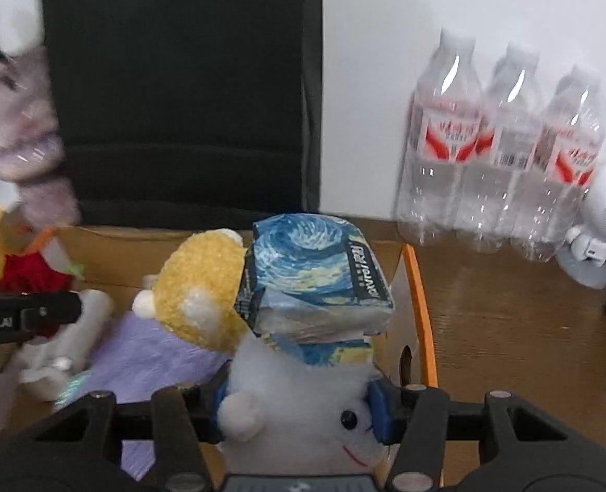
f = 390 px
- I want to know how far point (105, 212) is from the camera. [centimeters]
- 37.0 centimeters
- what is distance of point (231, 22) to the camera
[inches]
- 9.4 inches
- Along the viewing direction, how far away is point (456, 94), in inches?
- 12.1 inches
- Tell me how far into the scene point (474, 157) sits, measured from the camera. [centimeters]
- 33.4 centimeters
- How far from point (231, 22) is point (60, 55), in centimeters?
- 17.0 centimeters
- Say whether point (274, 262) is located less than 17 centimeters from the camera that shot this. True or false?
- True
